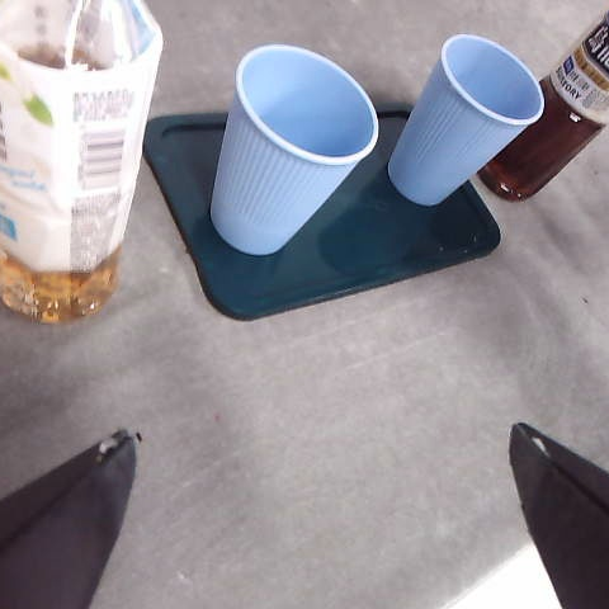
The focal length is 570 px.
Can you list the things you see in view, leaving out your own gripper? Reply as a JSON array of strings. ["light blue cup", "light blue cup", "dark teal tray", "bottle with white label and amber liquid", "bottle with dark brown liquid", "grey surface"]
The pale bottle @ (62, 152) — depth? Tell me briefly. 20.7 cm or so.
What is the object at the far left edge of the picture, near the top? It is a clear plastic bottle with a mostly white label and some amber liquid inside.
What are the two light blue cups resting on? The two light blue cups are resting on a dark teal tray.
what's the side-to-side gap from the fingers to the pale bottle @ (62, 152)
Tell me briefly. 9.4 cm to the left, roughly.
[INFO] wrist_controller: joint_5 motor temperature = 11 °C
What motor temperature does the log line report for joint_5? The log reports a joint_5 motor temperature of 11 °C.
